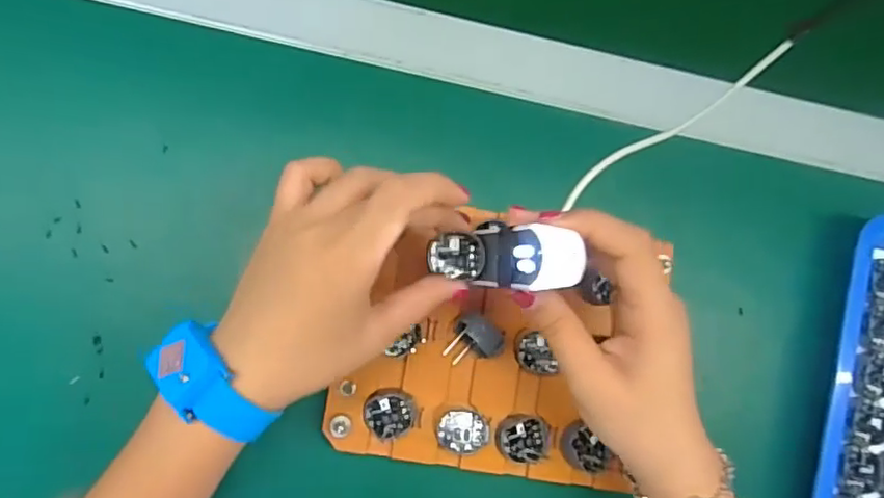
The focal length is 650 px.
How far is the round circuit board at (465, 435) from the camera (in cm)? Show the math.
Endpoints: (434, 432), (490, 432)
Physical size ~ 3.2 cm
Apparent size = 490 - 434 = 56 px
Distance from the camera = focal length * physical size / apparent size = 650 * 3.2 / 56 = 37.1 cm
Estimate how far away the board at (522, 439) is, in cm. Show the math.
Endpoints: (495, 438), (550, 438)
Physical size ~ 3.2 cm
Apparent size = 550 - 495 = 55 px
Distance from the camera = focal length * physical size / apparent size = 650 * 3.2 / 55 = 37.8 cm
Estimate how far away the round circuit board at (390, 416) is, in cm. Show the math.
Endpoints: (363, 415), (417, 415)
Physical size ~ 3.1 cm
Apparent size = 417 - 363 = 54 px
Distance from the camera = focal length * physical size / apparent size = 650 * 3.1 / 54 = 37.3 cm
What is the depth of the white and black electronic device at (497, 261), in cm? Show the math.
Endpoints: (427, 255), (588, 259)
Physical size ~ 7.5 cm
Apparent size = sqrt((588 - 427)**2 + (259 - 255)**2) = 161 px
Distance from the camera = focal length * physical size / apparent size = 650 * 7.5 / 161 = 30.3 cm
